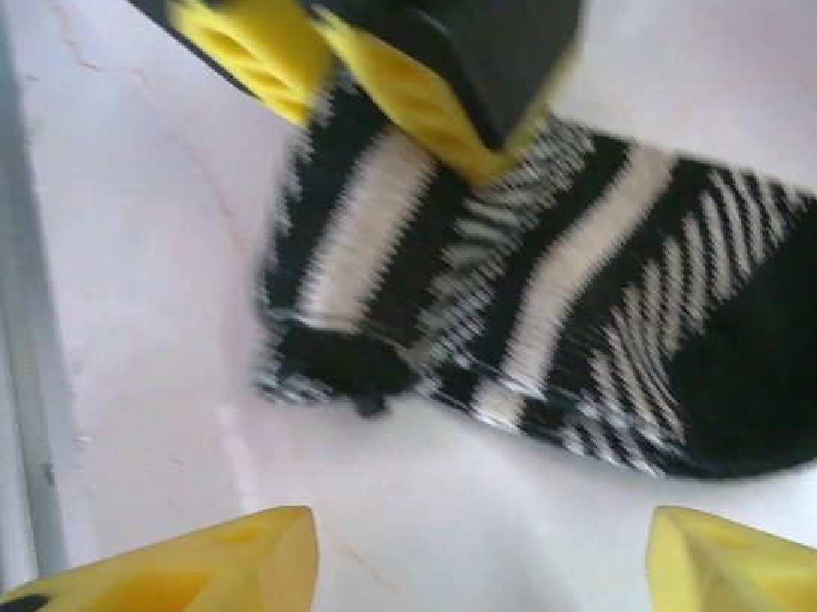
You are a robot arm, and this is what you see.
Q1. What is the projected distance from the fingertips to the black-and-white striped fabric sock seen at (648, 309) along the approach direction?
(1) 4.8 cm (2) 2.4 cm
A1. (1)

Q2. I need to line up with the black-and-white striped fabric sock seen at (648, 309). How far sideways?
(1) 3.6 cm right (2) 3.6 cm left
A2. (1)

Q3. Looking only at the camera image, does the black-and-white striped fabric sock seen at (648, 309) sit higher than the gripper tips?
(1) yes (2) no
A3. (1)

